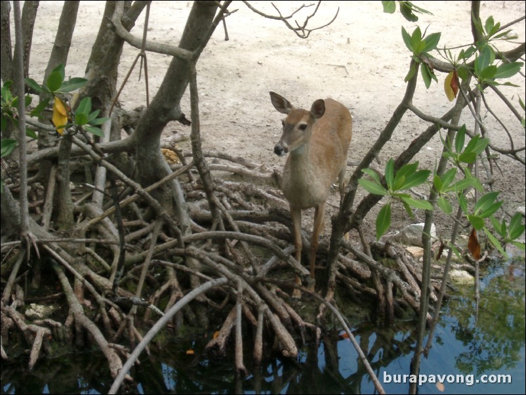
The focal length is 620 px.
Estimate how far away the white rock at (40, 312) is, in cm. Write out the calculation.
Edge pixels: (26, 307), (57, 309)
Actual span ≈ 25.9 cm
Apparent span = √((57 − 26)² + (309 − 307)²) = 31 px
Depth = focal length × actual span / apparent span = 620 × 25.9 / 31 = 518.0 cm
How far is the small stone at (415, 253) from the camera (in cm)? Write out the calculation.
Edge pixels: (405, 249), (423, 249)
Actual span ≈ 18.8 cm
Apparent span = 423 − 405 = 18 px
Depth = focal length × actual span / apparent span = 620 × 18.8 / 18 = 647.6 cm
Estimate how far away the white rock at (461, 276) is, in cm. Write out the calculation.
Edge pixels: (449, 275), (474, 278)
Actual span ≈ 25.4 cm
Apparent span = √((474 − 449)² + (278 − 275)²) = 25 px
Depth = focal length × actual span / apparent span = 620 × 25.4 / 25 = 629.9 cm
